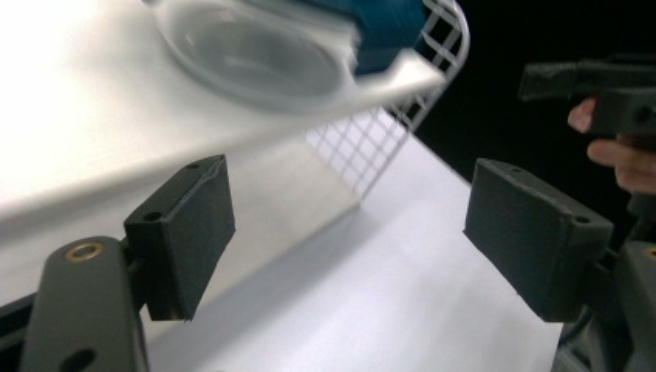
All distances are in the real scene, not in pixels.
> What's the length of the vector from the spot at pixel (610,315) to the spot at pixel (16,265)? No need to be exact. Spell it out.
Thirty-five centimetres.
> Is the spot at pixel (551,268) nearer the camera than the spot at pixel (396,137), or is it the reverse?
The spot at pixel (551,268).
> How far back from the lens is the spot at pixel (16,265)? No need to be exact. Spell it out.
Twenty-five centimetres.
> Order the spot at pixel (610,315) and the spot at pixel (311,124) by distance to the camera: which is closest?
The spot at pixel (610,315).
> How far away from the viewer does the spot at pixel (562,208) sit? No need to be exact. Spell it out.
Seven centimetres.
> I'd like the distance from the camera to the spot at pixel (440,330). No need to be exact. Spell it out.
Thirty-seven centimetres.
